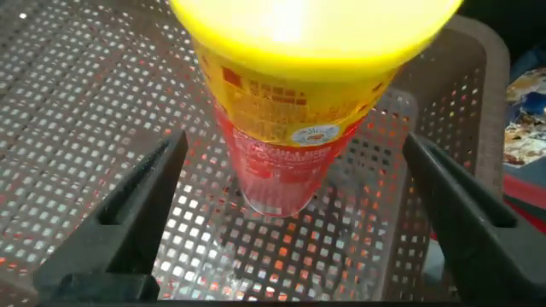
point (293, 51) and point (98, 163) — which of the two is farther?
point (98, 163)

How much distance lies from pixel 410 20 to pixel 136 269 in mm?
106

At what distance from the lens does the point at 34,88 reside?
283 mm

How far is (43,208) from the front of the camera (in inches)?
10.08

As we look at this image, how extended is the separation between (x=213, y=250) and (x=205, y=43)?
0.208 m

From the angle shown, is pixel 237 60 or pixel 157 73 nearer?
pixel 237 60

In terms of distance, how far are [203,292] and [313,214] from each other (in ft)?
0.393

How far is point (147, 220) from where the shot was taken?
9.0 centimetres

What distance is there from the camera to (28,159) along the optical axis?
0.271 m

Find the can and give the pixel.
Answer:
(294, 128)

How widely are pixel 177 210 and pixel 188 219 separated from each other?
1.4 centimetres

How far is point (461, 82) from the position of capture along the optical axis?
258 millimetres

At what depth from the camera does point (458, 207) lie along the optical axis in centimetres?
9.0

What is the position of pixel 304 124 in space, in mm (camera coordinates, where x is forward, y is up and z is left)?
(108, 12, -12)

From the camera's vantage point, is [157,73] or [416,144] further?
[157,73]

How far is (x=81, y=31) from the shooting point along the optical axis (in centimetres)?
30.6

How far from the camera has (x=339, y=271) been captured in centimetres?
25.1

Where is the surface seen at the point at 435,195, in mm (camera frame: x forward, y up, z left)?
(102, -15, -59)
